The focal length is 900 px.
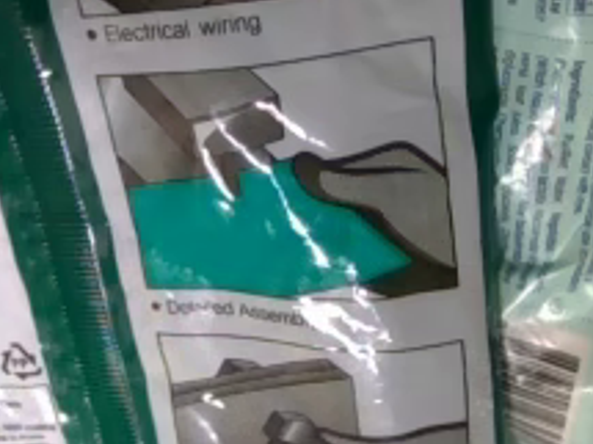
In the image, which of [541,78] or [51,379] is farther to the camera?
[51,379]

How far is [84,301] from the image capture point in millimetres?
154

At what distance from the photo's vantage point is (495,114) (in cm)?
13.5

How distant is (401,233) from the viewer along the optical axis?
13.6 centimetres

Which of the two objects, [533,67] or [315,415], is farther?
[315,415]

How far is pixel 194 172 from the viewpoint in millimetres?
135

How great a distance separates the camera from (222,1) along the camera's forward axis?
0.12m

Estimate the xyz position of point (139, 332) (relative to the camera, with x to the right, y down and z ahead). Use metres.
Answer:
(-0.027, 0.019, 0.154)

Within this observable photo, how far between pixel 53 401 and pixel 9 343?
1.4 centimetres

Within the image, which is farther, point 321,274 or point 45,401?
point 45,401

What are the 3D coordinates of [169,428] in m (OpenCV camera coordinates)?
(-0.023, 0.037, 0.163)

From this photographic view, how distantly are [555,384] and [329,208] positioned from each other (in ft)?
0.17

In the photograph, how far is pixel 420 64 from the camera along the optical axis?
0.13 m

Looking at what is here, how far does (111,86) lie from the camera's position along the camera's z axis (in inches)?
5.15

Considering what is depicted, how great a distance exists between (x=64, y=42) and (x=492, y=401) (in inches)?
3.45

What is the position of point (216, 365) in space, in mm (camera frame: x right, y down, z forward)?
(-14, 24, 154)

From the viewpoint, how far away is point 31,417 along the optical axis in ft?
0.56

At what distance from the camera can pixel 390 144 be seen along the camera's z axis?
0.429 ft

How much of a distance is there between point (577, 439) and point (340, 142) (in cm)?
6.9

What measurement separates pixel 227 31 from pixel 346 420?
0.220ft

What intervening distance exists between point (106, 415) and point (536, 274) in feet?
0.26
